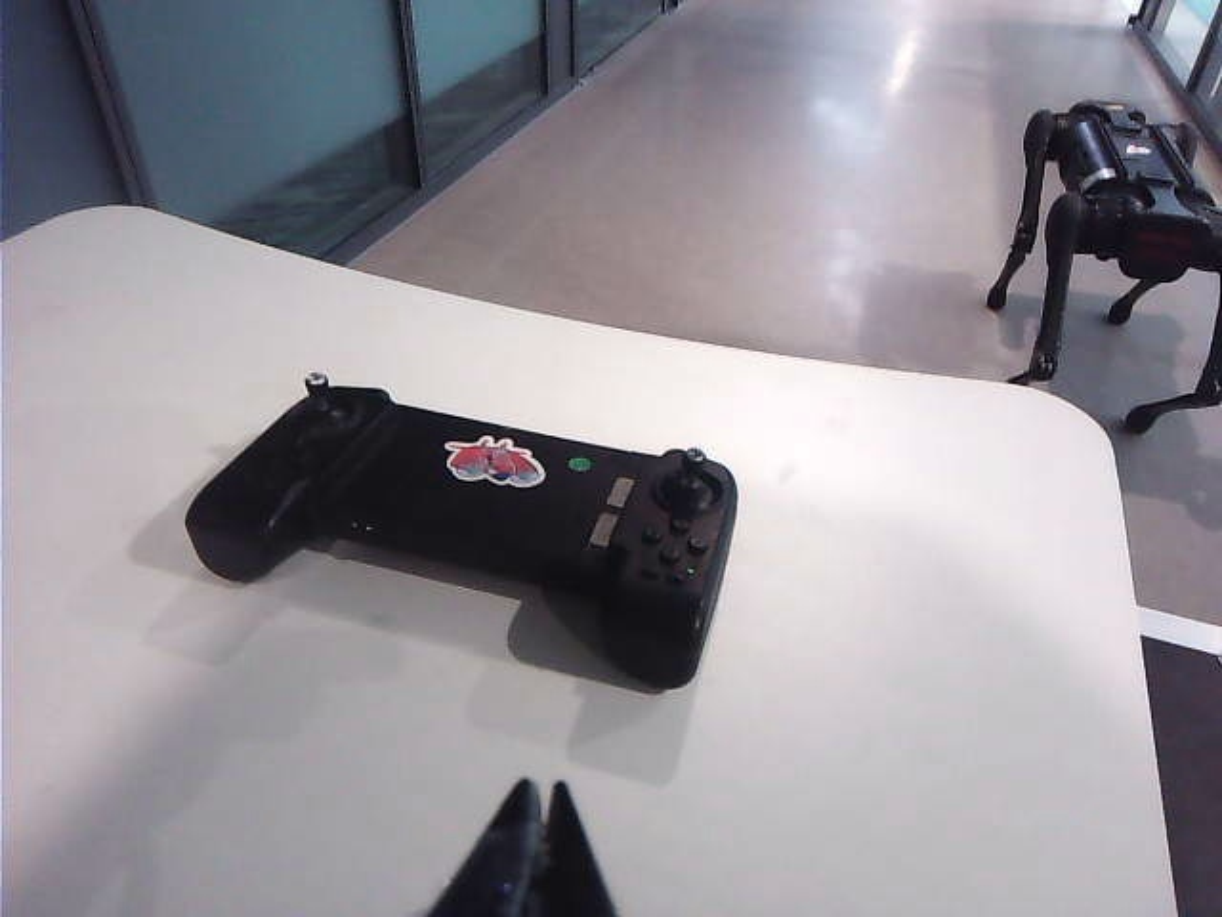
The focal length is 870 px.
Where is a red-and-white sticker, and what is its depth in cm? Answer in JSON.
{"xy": [503, 463], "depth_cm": 39.4}
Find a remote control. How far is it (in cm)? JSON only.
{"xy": [617, 526], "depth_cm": 35.3}
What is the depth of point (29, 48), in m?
1.233
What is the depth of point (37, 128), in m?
1.280
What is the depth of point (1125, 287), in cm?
210.2
